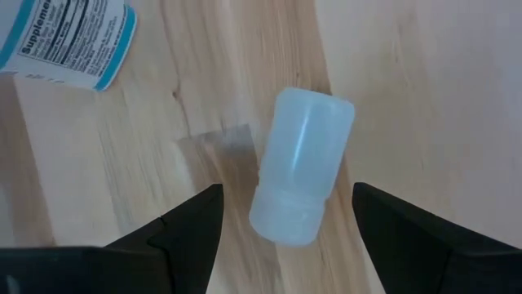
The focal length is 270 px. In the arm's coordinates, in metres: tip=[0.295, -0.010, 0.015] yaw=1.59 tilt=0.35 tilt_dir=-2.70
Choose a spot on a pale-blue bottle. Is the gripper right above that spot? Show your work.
Pale-blue bottle: pixel (302, 167)
Where the gripper would land: (287, 195)
Error right in the picture: about 0.005 m
Error up in the picture: about 0.012 m
Picture right, in the arm's axes = (cos(yaw), sin(yaw)) = (cos(1.59), sin(1.59)) = (-0.019, 1.000)
Picture up, in the arm's axes = (-sin(yaw), cos(yaw)) = (-1.000, -0.019)
Move = error right * picture right + error up * picture up = 0.005 * (-0.019, 1.000) + 0.012 * (-1.000, -0.019) = (-0.012, 0.005) m
New position = tip + move = (0.295, -0.010) + (-0.012, 0.005) = (0.283, -0.005) m
Distance to move = sqrt((-0.012)^2 + 0.005^2) = 0.013 m
Lined up (within 0.02 m)? 0.013 < 0.02, so yes
